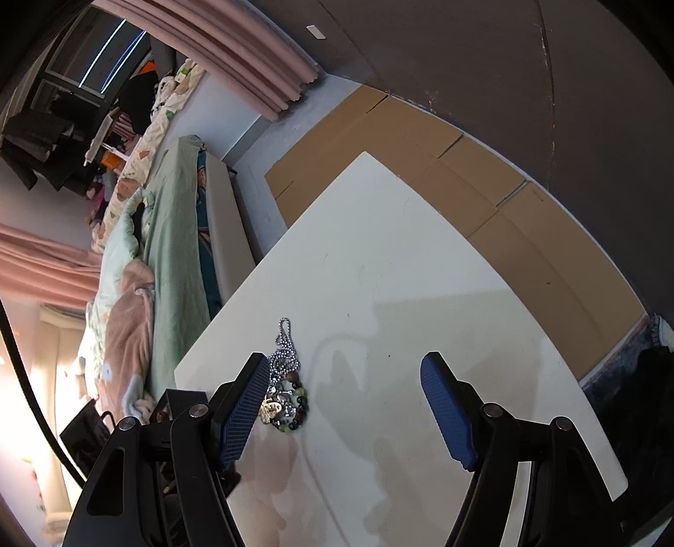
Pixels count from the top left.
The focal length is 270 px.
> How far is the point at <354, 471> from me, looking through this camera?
Looks like 16.4 cm.
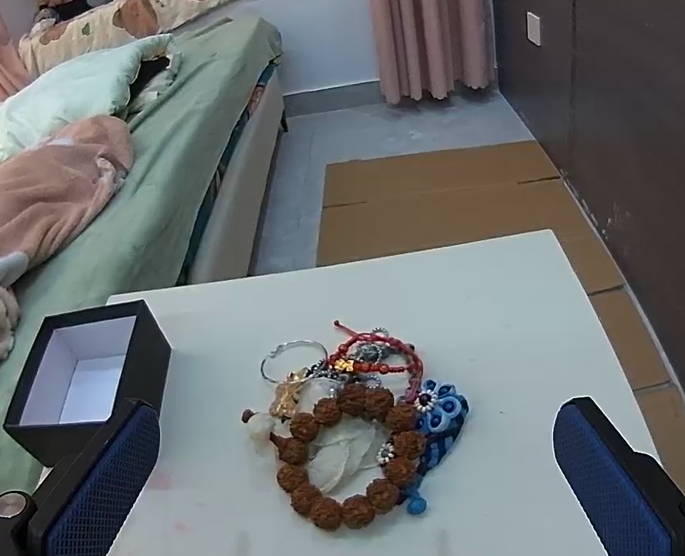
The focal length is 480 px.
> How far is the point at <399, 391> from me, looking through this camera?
Looks like 32.7 cm.
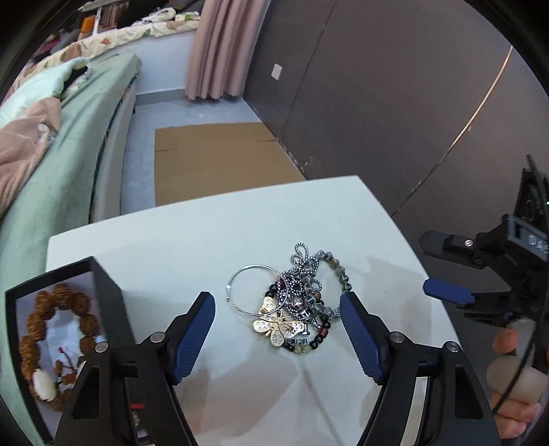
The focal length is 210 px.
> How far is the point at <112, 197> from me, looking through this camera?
Looks like 45.8 cm.
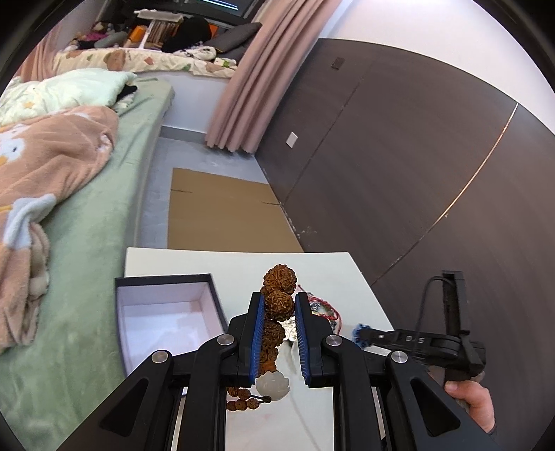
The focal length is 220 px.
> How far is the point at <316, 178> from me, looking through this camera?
Looks like 113.5 cm.
